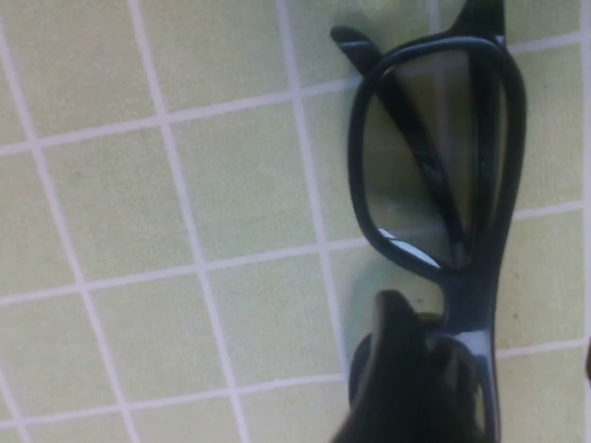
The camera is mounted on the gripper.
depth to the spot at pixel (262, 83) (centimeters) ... 16.5
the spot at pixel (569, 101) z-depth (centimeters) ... 16.4
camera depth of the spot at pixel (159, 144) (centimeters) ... 17.2
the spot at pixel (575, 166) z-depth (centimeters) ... 17.0
